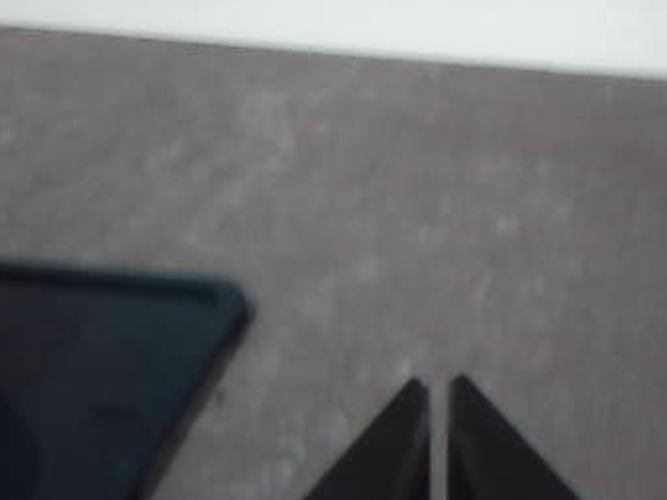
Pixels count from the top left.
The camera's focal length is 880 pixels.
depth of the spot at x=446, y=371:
14.5 in
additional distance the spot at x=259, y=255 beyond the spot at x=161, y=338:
2.5 in
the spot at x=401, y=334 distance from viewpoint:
15.5 in
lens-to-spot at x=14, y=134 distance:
23.5 in
